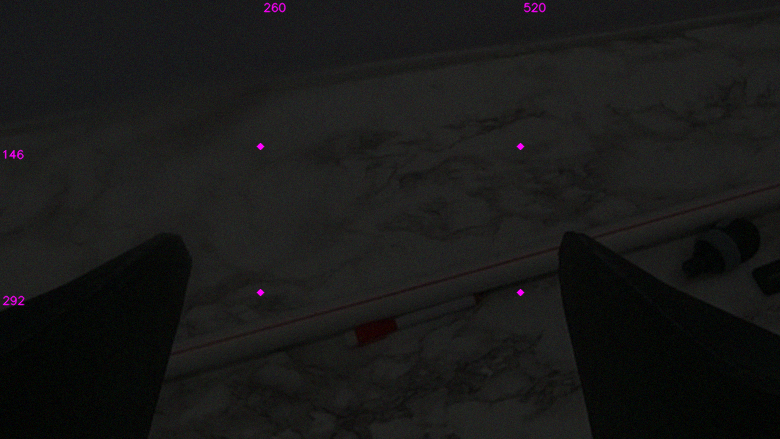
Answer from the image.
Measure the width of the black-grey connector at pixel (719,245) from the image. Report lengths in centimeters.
Somewhere near 3.5 cm.
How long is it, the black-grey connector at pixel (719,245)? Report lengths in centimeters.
Probably 6.9 cm.
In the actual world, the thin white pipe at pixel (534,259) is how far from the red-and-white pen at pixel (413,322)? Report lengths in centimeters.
About 11.5 cm, straight-line.
